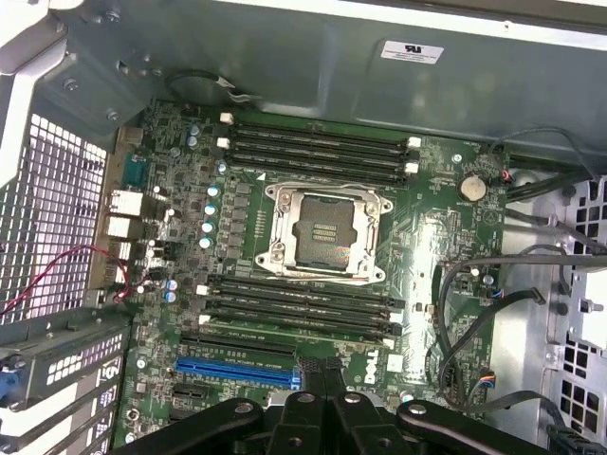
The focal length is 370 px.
> What distance is pixel column 432, row 207 from the camera at? Measure in centimetres. Number only.
30.3
> Relative to the camera, is pixel column 499, row 423 nearer than pixel column 359, row 26?
No
> I'd like the distance from the camera to pixel column 552, row 127. Measure in centimetres. Number only.
26.5
> Which of pixel column 326, row 17 or pixel column 399, row 86 is the shorter distance from the camera?
pixel column 326, row 17
> i need the depth for pixel column 142, row 278
Measure in centimetres. Number only.
29.6
